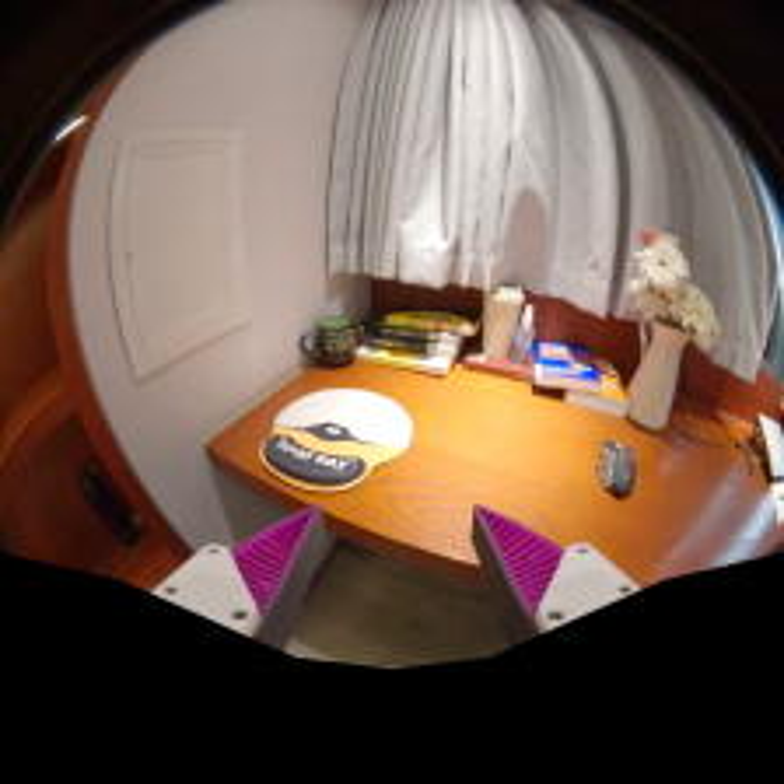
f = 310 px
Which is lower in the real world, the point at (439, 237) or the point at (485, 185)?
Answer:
the point at (439, 237)
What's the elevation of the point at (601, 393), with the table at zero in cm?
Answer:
3.7 centimeters
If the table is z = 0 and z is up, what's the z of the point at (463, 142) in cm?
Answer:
49.6 centimeters
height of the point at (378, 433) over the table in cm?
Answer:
0.0 centimeters
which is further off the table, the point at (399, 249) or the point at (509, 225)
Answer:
the point at (509, 225)
